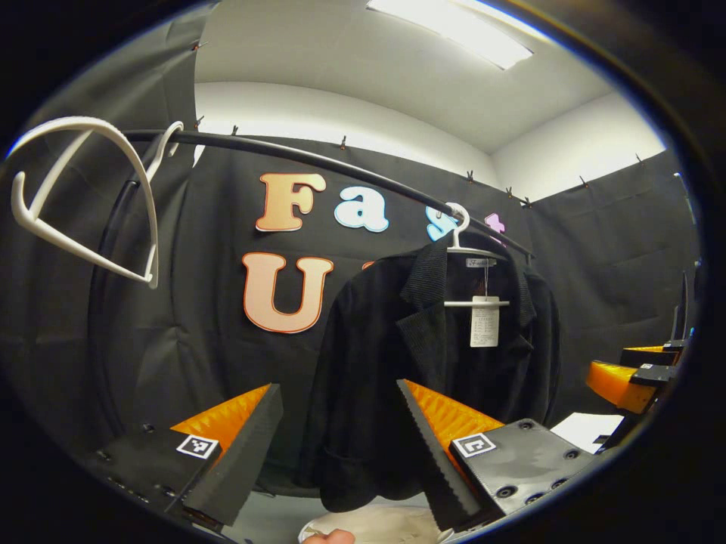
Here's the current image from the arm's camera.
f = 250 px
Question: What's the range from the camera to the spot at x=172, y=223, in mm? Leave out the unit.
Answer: 665

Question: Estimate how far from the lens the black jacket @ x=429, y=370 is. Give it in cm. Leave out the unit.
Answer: 31

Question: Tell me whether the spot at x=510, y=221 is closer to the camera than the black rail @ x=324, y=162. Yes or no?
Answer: No

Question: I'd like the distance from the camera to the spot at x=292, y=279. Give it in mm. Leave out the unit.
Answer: 824

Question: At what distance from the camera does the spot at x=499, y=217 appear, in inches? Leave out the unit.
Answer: 46

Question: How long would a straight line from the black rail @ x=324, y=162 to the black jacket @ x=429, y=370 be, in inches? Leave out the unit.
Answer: 14

